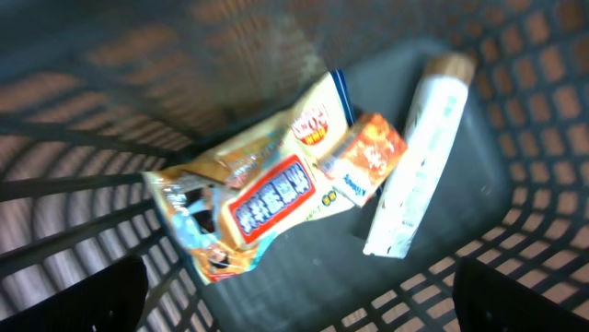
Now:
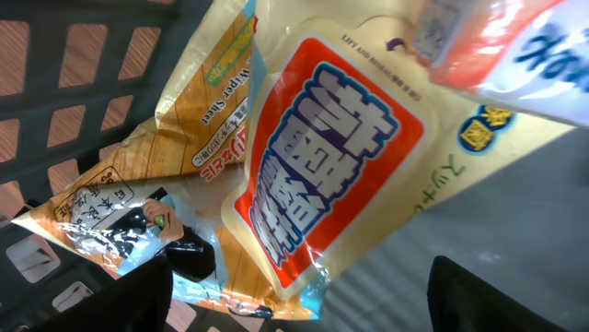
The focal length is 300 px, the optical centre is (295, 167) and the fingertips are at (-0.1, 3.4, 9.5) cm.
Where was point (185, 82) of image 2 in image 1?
[235, 148]
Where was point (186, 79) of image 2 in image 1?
[236, 147]
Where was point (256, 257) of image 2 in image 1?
[232, 231]
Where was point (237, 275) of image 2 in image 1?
[224, 237]
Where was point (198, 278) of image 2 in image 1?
[208, 231]
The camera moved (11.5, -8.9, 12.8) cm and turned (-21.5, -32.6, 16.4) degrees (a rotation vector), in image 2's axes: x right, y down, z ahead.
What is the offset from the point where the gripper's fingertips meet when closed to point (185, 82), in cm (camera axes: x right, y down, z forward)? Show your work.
Match in image 1: (235, 148)
Lens distortion: small
Without the rotation = (235, 148) rotated by (21.5, 32.6, -16.4) degrees = (392, 15)
Disparity in x = 392 − 185 = 207 px
Pixels from centre = 392 − 295 = 97 px
Depth = (focal length × move right − pixels from centre × move ahead) ÷ disparity = (300 × 11.5 − 97 × 12.8) ÷ 207 = (3450 − 1241.6) ÷ 207 = 2208.4 ÷ 207 = 10.7 cm
Right of the camera = (x − centre x) × depth ÷ focal length = (185 − 295) × 10.7 ÷ 300 = -3.9 cm
Down from the camera = (y − centre y) × depth ÷ focal length = (82 − 167) × 10.7 ÷ 300 = -3.0 cm
From the fingertips = (right, down, depth) − fingertips = (-3.9, -3.0, 10.7) − (-0.1, 3.4, 9.5) = (-3.8, -6.4, 1.2) cm
Between the fingers? no
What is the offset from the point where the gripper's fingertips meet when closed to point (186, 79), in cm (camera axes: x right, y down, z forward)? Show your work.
Match in image 1: (236, 147)
Lens distortion: small
Without the rotation = (236, 147) rotated by (21.5, 32.6, -16.4) degrees = (393, 13)
Disparity in x = 393 − 186 = 207 px
Pixels from centre = 393 − 295 = 98 px
Depth = (focal length × move right − pixels from centre × move ahead) ÷ disparity = (300 × 11.5 − 98 × 12.8) ÷ 207 = (3450 − 1254.4) ÷ 207 = 2195.6 ÷ 207 = 10.6 cm
Right of the camera = (x − centre x) × depth ÷ focal length = (186 − 295) × 10.6 ÷ 300 = -3.9 cm
Down from the camera = (y − centre y) × depth ÷ focal length = (79 − 167) × 10.6 ÷ 300 = -3.1 cm
From the fingertips = (right, down, depth) − fingertips = (-3.9, -3.1, 10.6) − (-0.1, 3.4, 9.5) = (-3.8, -6.5, 1.1) cm
Between the fingers? no
